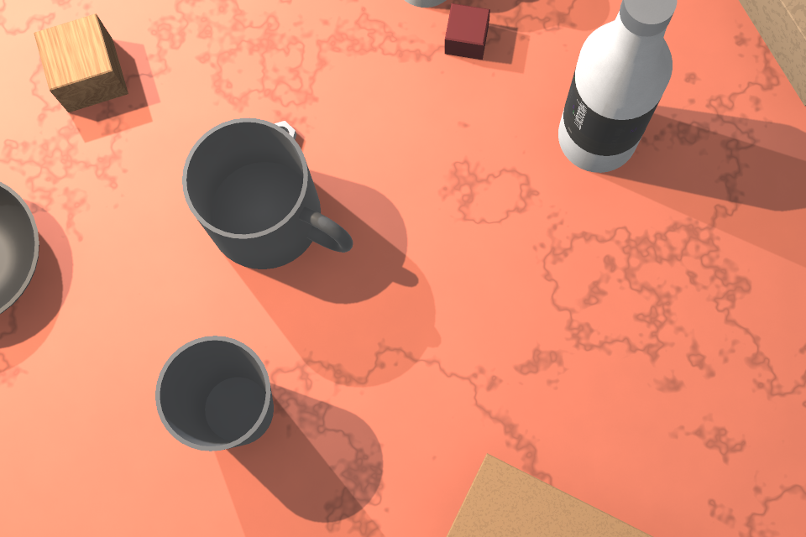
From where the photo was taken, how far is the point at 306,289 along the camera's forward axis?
0.889 metres

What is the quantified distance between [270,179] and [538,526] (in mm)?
321

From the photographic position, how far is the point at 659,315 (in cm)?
87.7

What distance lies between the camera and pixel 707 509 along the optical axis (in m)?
0.845

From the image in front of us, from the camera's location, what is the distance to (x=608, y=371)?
86.9 cm

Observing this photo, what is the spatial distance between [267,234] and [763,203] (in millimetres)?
370

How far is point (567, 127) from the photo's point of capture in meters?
0.860

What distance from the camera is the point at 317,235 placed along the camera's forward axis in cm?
87.0

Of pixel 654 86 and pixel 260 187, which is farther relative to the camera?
pixel 260 187

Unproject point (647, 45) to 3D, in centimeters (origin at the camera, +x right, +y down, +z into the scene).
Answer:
(14.4, -13.1, 71.0)

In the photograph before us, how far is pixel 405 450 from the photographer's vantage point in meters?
0.860

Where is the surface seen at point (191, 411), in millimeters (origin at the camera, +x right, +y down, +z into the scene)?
(-147, 99, 836)

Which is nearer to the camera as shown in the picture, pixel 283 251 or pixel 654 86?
pixel 654 86

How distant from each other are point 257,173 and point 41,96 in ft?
0.594

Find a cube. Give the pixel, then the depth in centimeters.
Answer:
(81,63), 88.2 centimeters

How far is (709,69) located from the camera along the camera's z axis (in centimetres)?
91.8

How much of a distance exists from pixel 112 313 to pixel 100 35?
205 mm

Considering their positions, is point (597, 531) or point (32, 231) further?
point (32, 231)

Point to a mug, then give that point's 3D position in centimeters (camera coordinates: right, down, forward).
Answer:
(257,195), at (-10.9, -5.5, 90.2)
